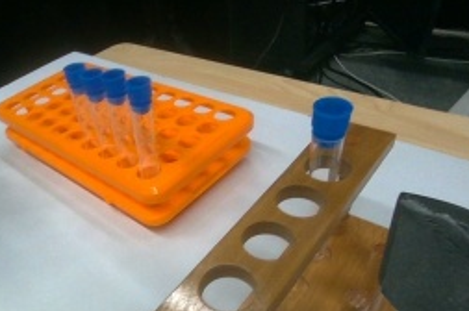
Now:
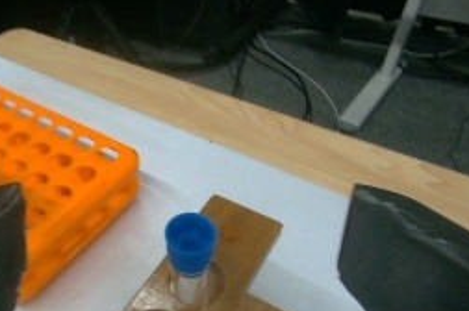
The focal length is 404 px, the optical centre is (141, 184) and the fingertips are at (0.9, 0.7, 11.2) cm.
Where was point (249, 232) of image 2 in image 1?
[367, 140]
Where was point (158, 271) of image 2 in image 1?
[294, 164]
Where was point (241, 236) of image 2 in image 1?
[361, 142]
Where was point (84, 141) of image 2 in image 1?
[201, 108]
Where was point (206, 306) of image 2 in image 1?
[337, 182]
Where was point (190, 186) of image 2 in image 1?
[294, 148]
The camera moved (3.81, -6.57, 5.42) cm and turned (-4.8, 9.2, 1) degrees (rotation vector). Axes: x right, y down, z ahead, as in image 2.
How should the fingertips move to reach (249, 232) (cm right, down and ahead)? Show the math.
In image 1: (367, 140)
Lens distortion: small
With the camera's turn undone = (367, 140) rotated by (4.8, -9.2, -1) degrees = (289, 107)
Shift in y = 107 - 232 = -125 px
Pixels from centre = 107 - 184 = -77 px
Depth = (focal length * move down - pixels from centre * move ahead) / shift = (404 * (-6.57) - (-77) * 5.42) / (-125) = (-2654.28 - (-417.34)) / (-125) = -2236.94 / (-125) = 17.9 cm
Right of the camera = (x - centre x) * depth / focal length = (249 - 141) * 17.9 / 404 = 4.8 cm
Down from the camera = (y - centre y) * depth / focal length = (232 - 184) * 17.9 / 404 = 2.1 cm
Offset = (right, down, depth) - fingertips = (4.8, 2.1, 17.9) - (0.9, 0.7, 11.2) = (3.9, 1.4, 6.7) cm
Between the fingers? no
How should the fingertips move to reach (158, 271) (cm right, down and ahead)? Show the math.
In image 1: (294, 164)
Lens distortion: small
With the camera's turn undone = (294, 164) rotated by (4.8, -9.2, -1) degrees = (224, 129)
Shift in y = 129 - 271 = -142 px
Pixels from centre = 129 - 184 = -55 px
Depth = (focal length * move down - pixels from centre * move ahead) / shift = (404 * (-6.57) - (-55) * 5.42) / (-142) = (-2654.28 - (-298.1)) / (-142) = -2356.18 / (-142) = 16.6 cm
Right of the camera = (x - centre x) * depth / focal length = (158 - 141) * 16.6 / 404 = 0.7 cm
Down from the camera = (y - centre y) * depth / focal length = (271 - 184) * 16.6 / 404 = 3.6 cm
Offset = (right, down, depth) - fingertips = (0.7, 3.6, 16.6) - (0.9, 0.7, 11.2) = (-0.2, 2.9, 5.4) cm
Between the fingers? no
